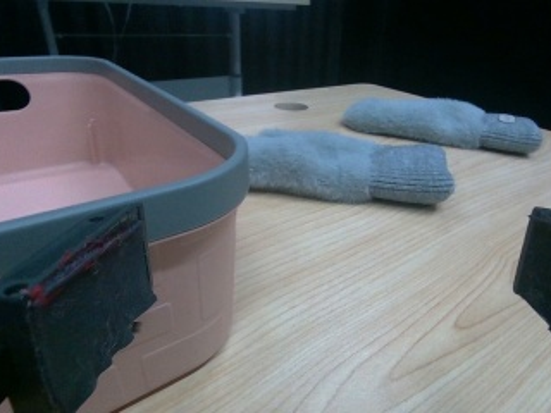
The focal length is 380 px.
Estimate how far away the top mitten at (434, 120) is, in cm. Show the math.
True size ≈ 21.3 cm
Opposite edges: (350, 108), (541, 135)
Size in the image = sqrt((541 - 350)^2 + (135 - 108)^2) = 193 px
Depth = focal length * true size / size in the image = 380 * 21.3 / 193 = 41.9 cm
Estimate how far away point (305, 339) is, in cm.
17.4
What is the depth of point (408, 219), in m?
0.279
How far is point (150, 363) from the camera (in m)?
0.136
